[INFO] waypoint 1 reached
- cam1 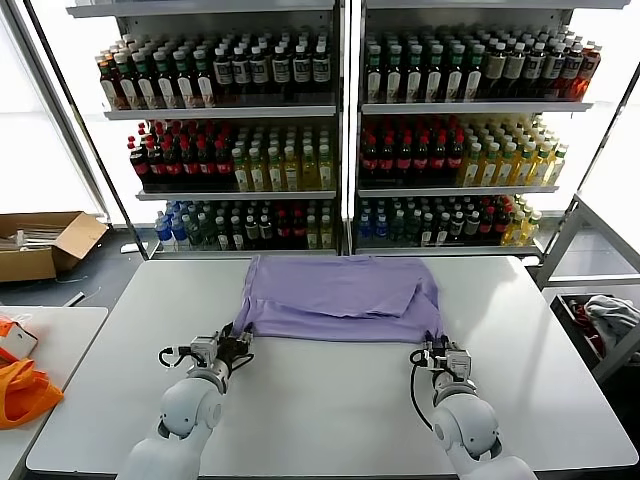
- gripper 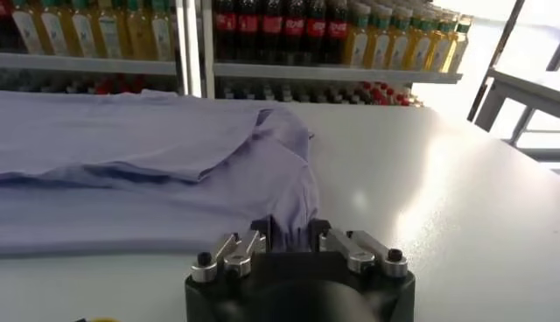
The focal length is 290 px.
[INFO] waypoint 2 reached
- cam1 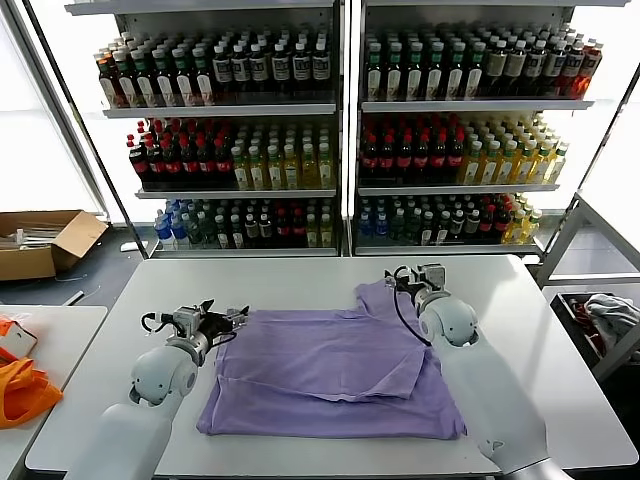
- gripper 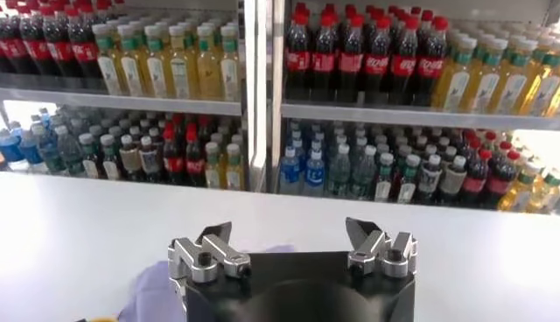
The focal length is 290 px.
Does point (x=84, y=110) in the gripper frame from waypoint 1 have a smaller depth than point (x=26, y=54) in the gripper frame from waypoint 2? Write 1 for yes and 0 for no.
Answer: 1
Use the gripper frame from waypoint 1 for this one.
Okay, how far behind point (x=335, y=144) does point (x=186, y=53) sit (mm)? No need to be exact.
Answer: 414
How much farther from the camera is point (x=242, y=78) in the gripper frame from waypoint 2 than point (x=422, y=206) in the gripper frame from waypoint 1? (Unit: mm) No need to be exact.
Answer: 436
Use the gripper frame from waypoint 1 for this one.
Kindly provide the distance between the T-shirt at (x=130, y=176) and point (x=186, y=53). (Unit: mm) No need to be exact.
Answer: 602
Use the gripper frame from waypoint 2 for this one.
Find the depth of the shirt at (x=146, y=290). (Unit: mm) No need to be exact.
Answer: 234
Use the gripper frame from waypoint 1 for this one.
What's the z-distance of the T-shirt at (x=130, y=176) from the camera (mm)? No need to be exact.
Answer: 274
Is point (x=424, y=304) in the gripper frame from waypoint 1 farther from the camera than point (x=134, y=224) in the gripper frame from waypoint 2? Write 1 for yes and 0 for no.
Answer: 0
